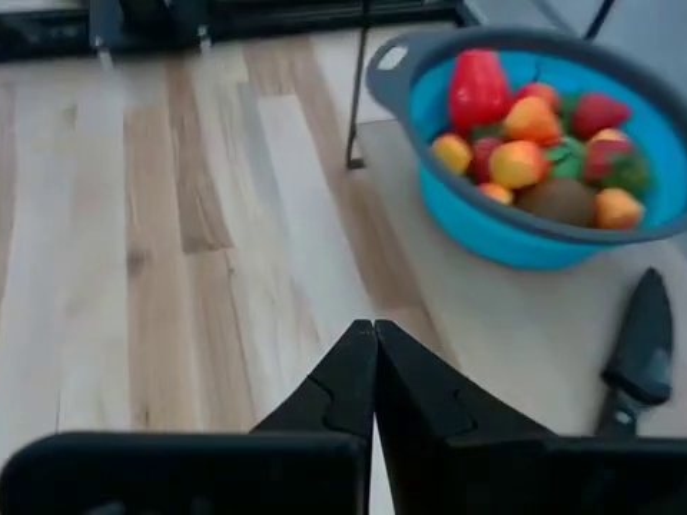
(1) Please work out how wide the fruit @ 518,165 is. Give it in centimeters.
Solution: Approx. 3.4 centimeters.
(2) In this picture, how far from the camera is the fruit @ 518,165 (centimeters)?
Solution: Approx. 28.3 centimeters.
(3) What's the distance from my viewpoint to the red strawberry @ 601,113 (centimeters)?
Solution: Approx. 32.2 centimeters.
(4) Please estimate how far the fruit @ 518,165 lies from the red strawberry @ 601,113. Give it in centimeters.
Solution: Approx. 9.5 centimeters.
